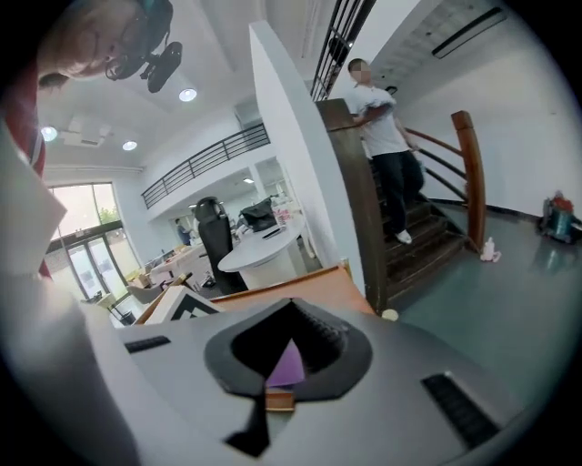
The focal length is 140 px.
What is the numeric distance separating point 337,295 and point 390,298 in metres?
0.892

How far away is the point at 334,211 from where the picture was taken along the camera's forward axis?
1.776ft

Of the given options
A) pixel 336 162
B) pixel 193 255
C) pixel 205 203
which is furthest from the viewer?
pixel 193 255

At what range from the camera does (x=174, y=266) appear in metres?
1.374

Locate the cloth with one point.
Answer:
(288, 363)

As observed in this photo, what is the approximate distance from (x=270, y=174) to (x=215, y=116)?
3.013 meters

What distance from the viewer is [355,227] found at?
559 mm

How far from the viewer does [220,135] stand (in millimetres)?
3883

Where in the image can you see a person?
(382,136)

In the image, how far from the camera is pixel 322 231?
2.614 ft

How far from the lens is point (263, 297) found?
440mm

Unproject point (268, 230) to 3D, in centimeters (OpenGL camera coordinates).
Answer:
(-16.2, 0.4, -102.2)

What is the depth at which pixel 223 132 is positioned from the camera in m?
3.872

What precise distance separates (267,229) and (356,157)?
0.790 m

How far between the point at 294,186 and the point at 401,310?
164.4 centimetres

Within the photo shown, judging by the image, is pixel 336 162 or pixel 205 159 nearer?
pixel 336 162

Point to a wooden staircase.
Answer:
[428, 238]

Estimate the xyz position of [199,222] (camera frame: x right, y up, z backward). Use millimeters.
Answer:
(-572, 55, -775)

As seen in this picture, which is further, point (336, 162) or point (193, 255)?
point (193, 255)

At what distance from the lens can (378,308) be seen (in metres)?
0.677
